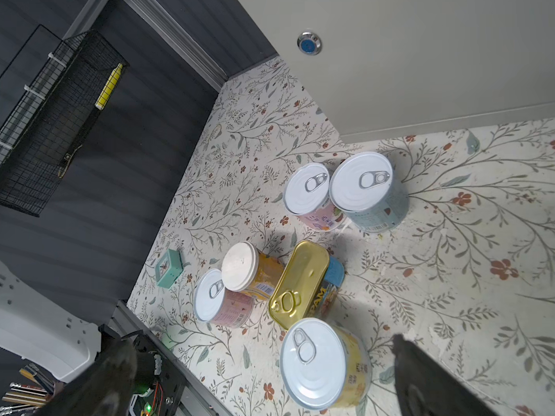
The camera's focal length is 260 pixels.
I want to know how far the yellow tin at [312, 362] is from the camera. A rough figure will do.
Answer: Approx. 26 centimeters
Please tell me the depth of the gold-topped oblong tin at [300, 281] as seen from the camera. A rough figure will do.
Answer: Approx. 32 centimeters
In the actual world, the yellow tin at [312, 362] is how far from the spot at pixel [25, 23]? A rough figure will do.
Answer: Approx. 84 centimeters
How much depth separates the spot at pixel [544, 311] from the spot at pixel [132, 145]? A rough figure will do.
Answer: Approx. 51 centimeters
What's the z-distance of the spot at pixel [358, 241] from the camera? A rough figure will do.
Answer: Approx. 35 centimeters
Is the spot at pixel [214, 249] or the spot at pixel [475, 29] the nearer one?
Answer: The spot at pixel [475, 29]
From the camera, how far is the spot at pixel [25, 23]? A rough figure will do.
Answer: Approx. 55 centimeters
